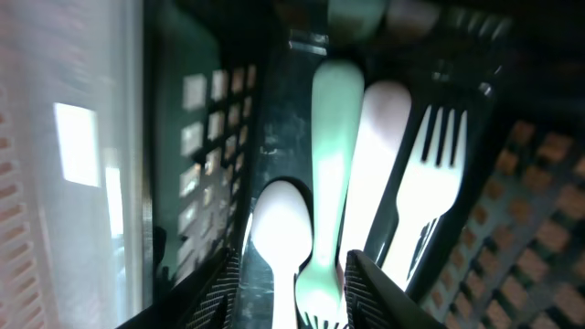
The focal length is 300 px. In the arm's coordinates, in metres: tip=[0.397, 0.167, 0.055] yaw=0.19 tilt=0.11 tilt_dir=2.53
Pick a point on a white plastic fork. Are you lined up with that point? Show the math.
White plastic fork: pixel (431, 178)
Where the gripper would land: (298, 193)
Offset right in the picture ≈ 0.061 m
Offset up in the picture ≈ 0.012 m
Picture right, in the arm's axes = (cos(yaw), sin(yaw)) = (cos(0.19), sin(0.19)) = (0.982, 0.189)
Picture up, in the arm's axes = (-sin(yaw), cos(yaw)) = (-0.189, 0.982)
Move = offset right * picture right + offset up * picture up = 0.061 * (0.982, 0.189) + 0.012 * (-0.189, 0.982) = (0.058, 0.023) m
Target = tip + move = (0.397, 0.167) + (0.058, 0.023) = (0.455, 0.190) m
Distance to move = sqrt(0.058^2 + 0.023^2) = 0.062 m
Lined up (within 0.02 m)? 0.062 >= 0.02, so no
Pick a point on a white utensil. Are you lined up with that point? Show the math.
White utensil: pixel (281, 224)
Where the gripper would land: (298, 193)
Offset right in the picture ≈ -0.008 m
Offset up in the picture ≈ -0.017 m
Picture right, in the arm's axes = (cos(yaw), sin(yaw)) = (cos(0.19), sin(0.19)) = (0.982, 0.189)
Picture up, in the arm's axes = (-sin(yaw), cos(yaw)) = (-0.189, 0.982)
Move = offset right * picture right + offset up * picture up = -0.008 * (0.982, 0.189) + (-0.017) * (-0.189, 0.982) = (-0.005, -0.018) m
Target = tip + move = (0.397, 0.167) + (-0.005, -0.018) = (0.392, 0.149) m
Distance to move = sqrt((-0.005)^2 + (-0.018)^2) = 0.019 m
Lined up (within 0.02 m)? 0.019 < 0.02, so yes
